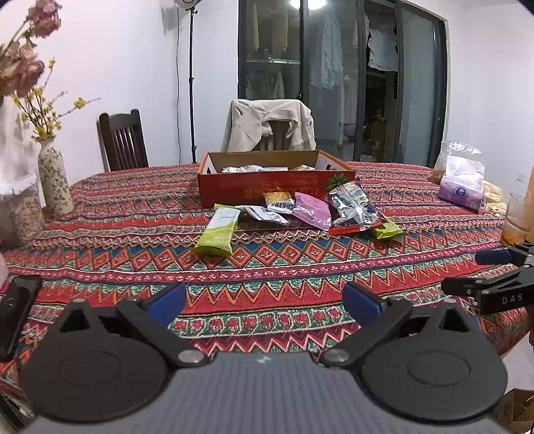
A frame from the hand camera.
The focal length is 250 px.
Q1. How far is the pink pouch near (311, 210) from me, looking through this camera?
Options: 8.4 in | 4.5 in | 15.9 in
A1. 15.9 in

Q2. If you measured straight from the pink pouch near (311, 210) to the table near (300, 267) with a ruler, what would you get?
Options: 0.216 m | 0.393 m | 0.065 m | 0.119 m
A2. 0.119 m

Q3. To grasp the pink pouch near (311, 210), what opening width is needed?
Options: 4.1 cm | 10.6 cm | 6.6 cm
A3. 6.6 cm

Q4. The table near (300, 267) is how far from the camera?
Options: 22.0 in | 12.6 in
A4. 12.6 in

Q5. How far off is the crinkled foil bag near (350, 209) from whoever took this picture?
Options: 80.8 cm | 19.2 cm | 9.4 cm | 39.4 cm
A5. 39.4 cm

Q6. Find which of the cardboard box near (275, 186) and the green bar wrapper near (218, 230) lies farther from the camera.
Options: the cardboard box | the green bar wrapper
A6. the cardboard box

